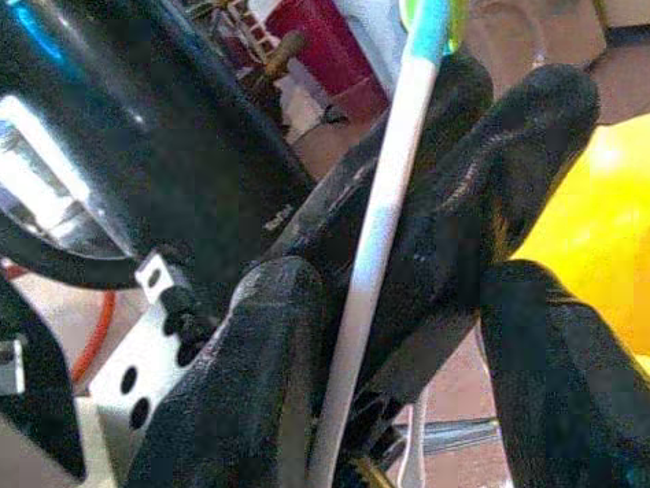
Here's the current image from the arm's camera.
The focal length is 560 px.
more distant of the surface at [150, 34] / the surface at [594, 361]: the surface at [150, 34]
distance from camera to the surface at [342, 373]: 9 centimeters
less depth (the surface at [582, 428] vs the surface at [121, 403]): the surface at [582, 428]
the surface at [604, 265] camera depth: 20 centimeters
